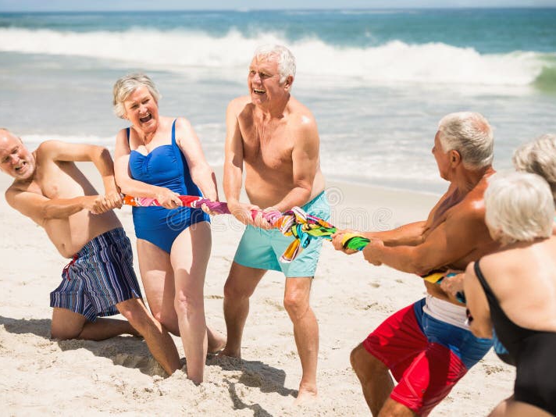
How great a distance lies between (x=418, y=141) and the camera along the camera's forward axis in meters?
11.1

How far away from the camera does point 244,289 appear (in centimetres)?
447

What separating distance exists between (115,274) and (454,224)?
255 cm

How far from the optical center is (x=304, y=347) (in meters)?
4.09

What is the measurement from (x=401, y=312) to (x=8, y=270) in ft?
13.5

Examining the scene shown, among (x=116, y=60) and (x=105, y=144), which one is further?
(x=116, y=60)

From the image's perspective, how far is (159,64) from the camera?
97.4 feet

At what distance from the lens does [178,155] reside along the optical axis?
4326 mm

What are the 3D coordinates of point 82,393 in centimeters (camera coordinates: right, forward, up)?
(-118, 409, -112)

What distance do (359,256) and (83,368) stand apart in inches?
123

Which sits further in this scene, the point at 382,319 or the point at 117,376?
the point at 382,319

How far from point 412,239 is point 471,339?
652 mm

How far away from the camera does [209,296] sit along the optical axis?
5826mm

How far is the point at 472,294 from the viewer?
2.58m

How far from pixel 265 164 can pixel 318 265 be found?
7.40ft

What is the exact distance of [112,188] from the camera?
4.42 metres

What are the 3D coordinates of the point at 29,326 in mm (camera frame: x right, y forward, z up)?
(-1897, 5166, -896)

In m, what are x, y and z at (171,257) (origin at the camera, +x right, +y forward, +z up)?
(-0.67, 4.25, -0.31)

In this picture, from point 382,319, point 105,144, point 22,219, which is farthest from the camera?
point 105,144

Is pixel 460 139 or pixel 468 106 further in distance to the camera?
pixel 468 106

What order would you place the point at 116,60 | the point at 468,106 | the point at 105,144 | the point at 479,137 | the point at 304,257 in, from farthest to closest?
the point at 116,60 > the point at 468,106 > the point at 105,144 > the point at 304,257 > the point at 479,137

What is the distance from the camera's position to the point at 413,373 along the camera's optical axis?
304cm

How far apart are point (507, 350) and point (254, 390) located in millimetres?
2086
